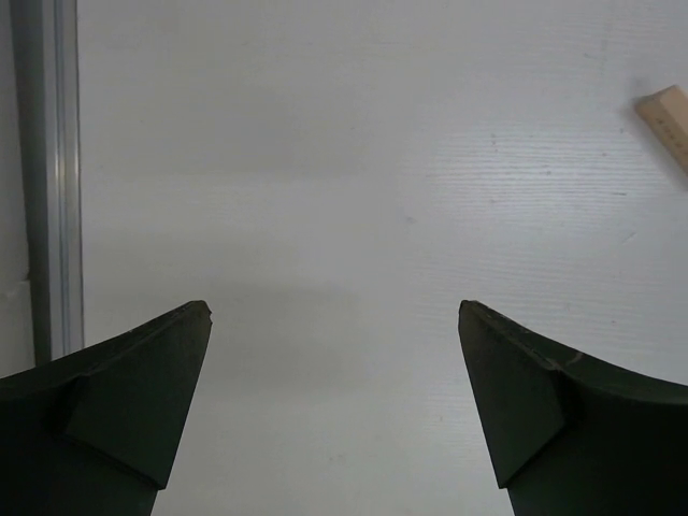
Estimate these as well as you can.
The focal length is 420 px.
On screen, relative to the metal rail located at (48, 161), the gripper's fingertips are lower.
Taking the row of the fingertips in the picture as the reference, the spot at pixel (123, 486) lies below it.
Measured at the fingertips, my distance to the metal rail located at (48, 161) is 32.3 centimeters.
